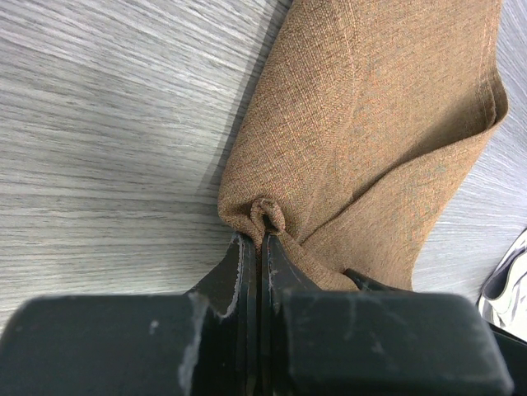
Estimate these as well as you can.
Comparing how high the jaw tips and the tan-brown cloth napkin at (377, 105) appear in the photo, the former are lower.
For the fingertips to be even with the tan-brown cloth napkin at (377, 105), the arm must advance 8.0 cm.
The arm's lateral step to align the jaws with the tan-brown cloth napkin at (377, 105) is 7.0 cm to the right.
